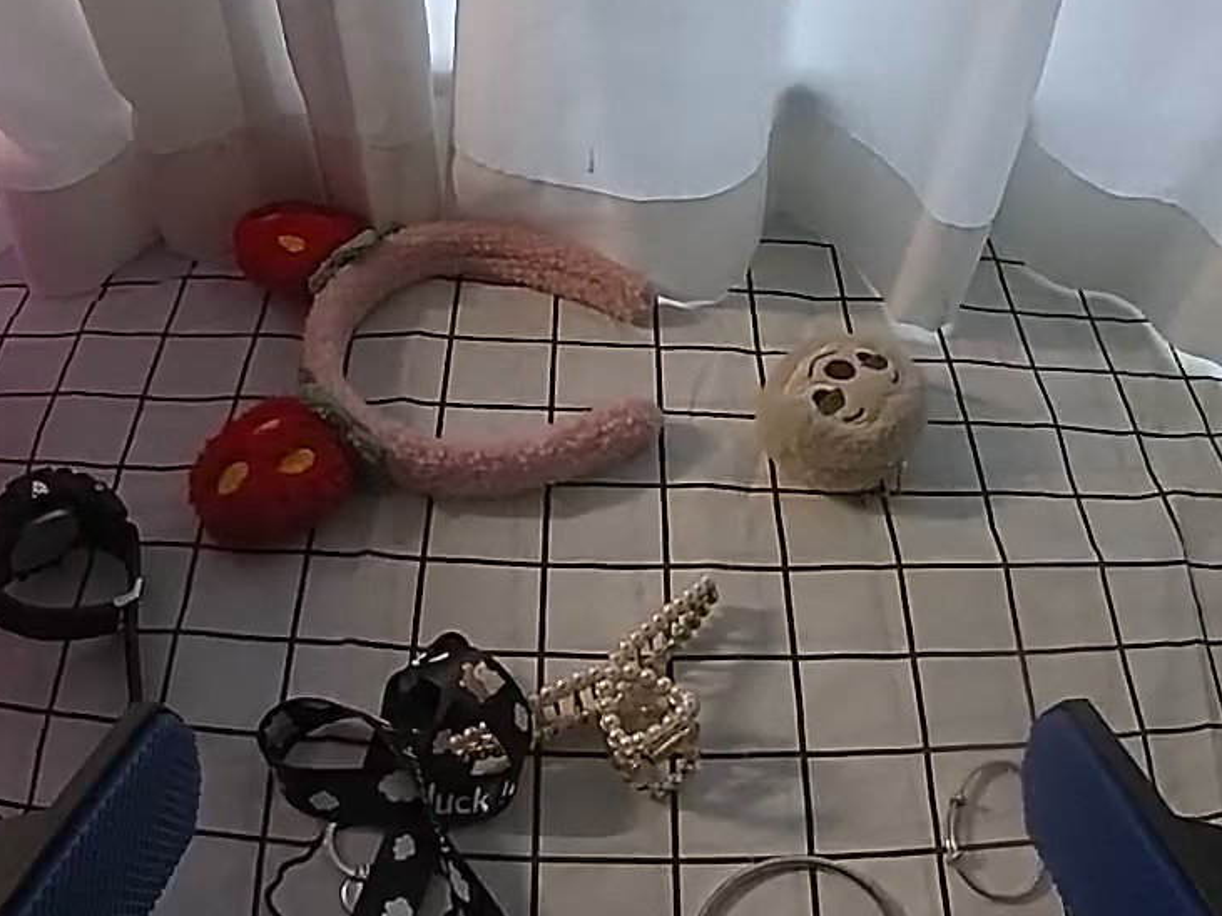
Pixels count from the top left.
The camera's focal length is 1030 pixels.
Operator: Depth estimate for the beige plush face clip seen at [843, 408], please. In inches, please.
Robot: 15.6
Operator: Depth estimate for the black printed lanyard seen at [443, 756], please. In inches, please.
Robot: 13.2
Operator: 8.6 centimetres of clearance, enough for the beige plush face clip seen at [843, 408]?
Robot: Yes
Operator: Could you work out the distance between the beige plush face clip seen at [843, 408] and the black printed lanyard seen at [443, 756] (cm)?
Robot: 20.0
